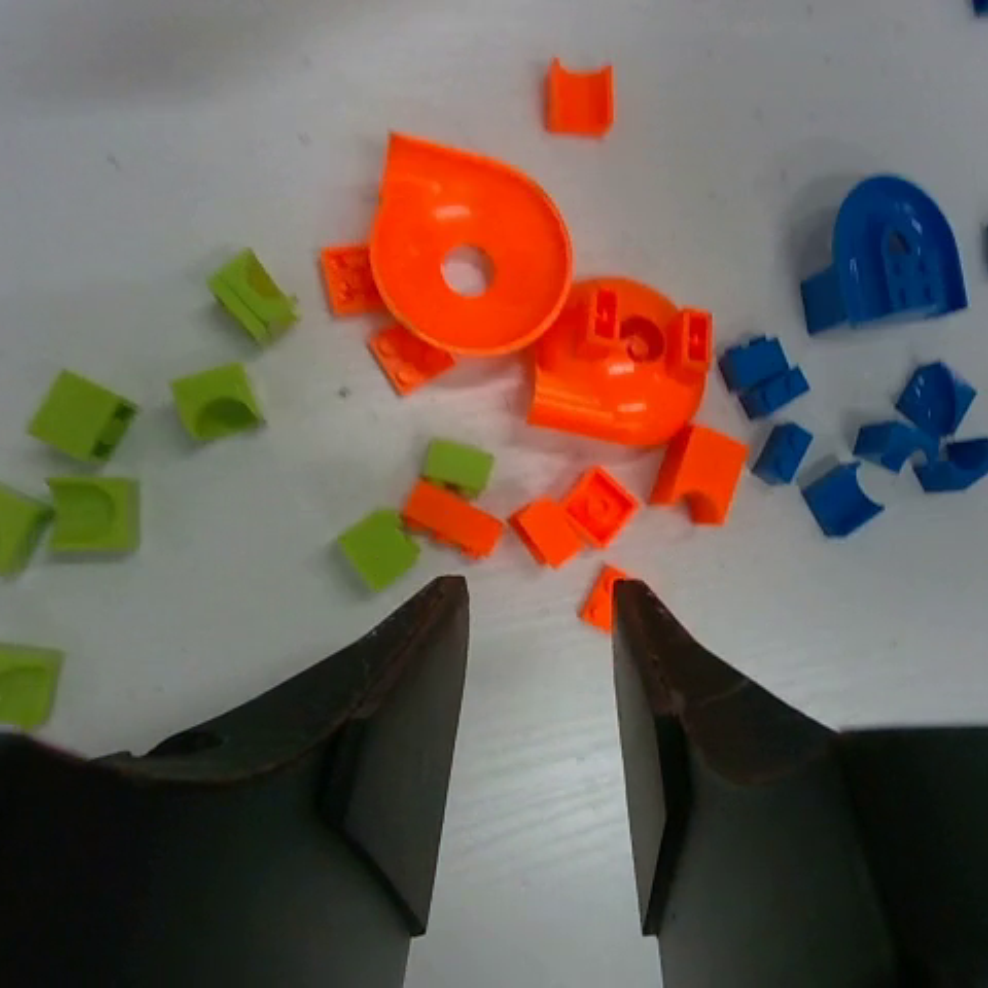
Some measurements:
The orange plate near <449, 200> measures 47 mm across.
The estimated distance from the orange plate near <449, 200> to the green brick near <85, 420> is 95 mm.
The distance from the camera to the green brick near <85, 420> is 169 mm.
